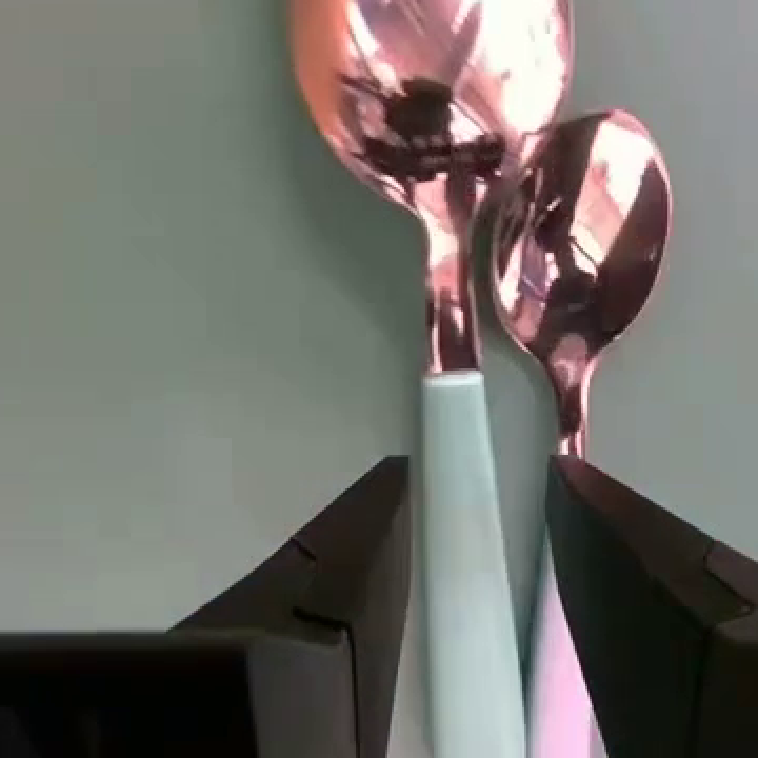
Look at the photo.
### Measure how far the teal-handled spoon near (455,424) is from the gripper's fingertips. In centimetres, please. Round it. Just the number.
3

